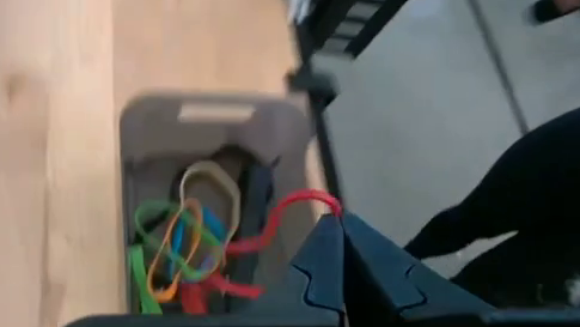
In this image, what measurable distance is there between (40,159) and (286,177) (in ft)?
0.617

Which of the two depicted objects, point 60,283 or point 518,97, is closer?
point 60,283

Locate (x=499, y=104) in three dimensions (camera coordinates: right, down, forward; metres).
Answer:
(1.042, -0.292, 1.888)

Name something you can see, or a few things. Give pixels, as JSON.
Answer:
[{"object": "red rubber band", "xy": [276, 215]}]

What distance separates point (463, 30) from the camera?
202.1 cm

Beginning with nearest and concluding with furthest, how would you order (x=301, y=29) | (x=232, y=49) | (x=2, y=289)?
(x=2, y=289), (x=232, y=49), (x=301, y=29)

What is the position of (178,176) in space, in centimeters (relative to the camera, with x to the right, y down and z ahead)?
(-9.0, 1.1, 31.8)

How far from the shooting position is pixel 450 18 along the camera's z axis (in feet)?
6.620

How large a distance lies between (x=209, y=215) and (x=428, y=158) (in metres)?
1.405

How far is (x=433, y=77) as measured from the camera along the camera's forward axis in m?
1.778

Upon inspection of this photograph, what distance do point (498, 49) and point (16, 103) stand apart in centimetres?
230.7

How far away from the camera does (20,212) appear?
27.3 cm

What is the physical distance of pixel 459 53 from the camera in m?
1.931

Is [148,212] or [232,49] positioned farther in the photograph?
[232,49]

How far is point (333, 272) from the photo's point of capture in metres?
0.071

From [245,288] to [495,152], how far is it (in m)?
1.763

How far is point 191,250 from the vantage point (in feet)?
0.916

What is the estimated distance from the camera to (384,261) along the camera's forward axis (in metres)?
0.074
